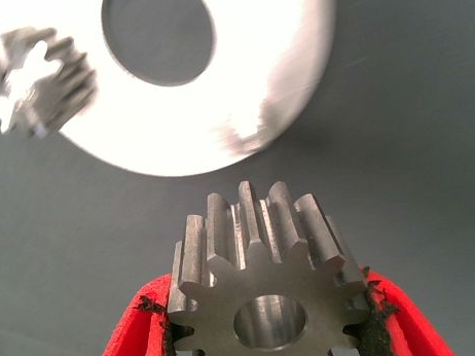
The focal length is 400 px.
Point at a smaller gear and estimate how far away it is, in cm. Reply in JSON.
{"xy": [35, 81], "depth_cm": 14.8}
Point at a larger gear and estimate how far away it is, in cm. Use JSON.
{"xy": [268, 285], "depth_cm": 7.7}
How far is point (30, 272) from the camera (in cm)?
25.0
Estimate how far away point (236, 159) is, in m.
0.19
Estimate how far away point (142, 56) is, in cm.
17.3
